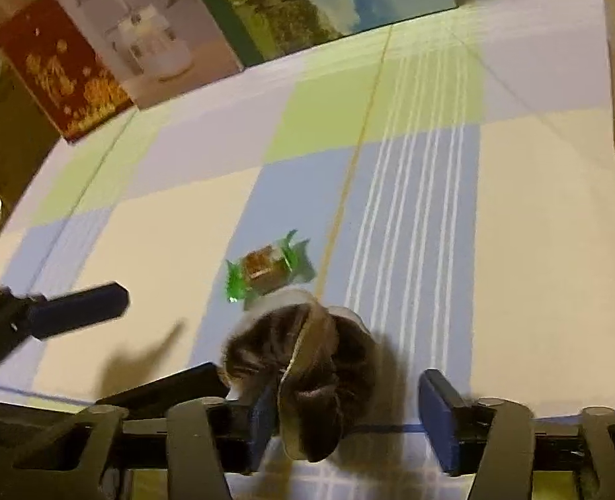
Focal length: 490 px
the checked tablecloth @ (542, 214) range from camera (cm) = 22
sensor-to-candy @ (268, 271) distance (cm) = 25
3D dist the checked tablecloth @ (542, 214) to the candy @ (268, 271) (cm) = 14
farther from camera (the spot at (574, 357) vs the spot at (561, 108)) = spot at (561, 108)
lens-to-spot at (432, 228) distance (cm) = 24
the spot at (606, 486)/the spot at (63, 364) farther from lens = spot at (63, 364)
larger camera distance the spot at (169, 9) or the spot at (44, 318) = spot at (169, 9)
